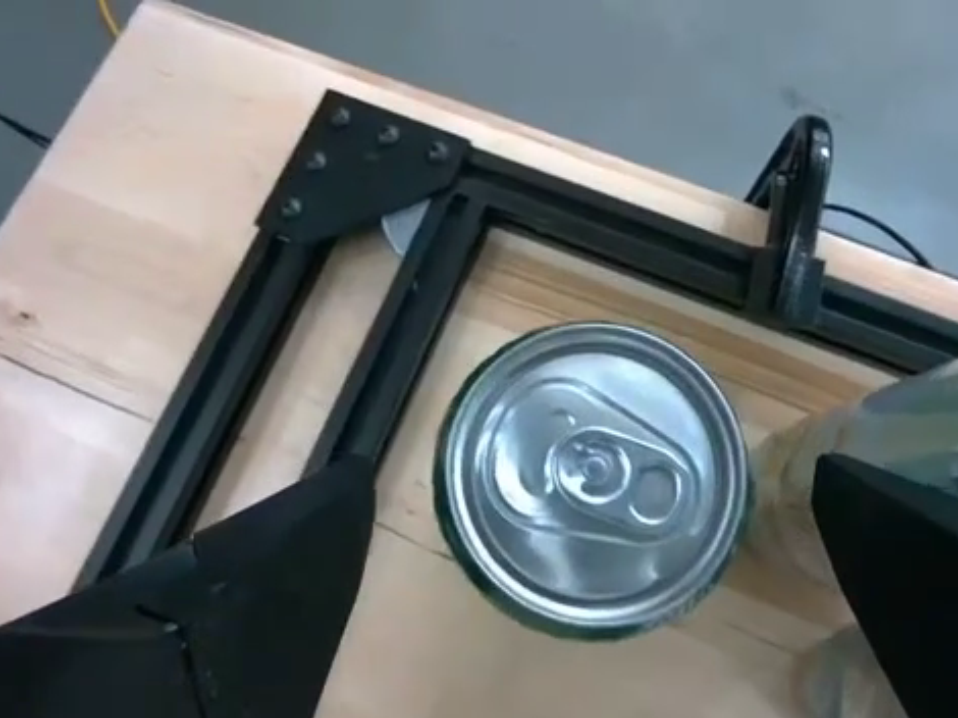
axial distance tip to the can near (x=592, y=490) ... 2.0 cm.
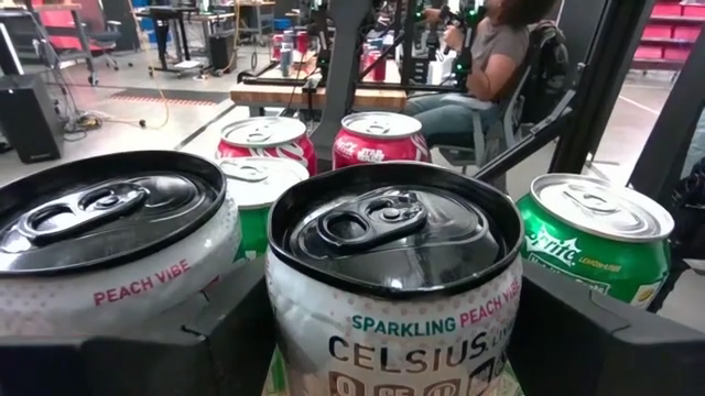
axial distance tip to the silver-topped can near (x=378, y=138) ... 12.8 cm.
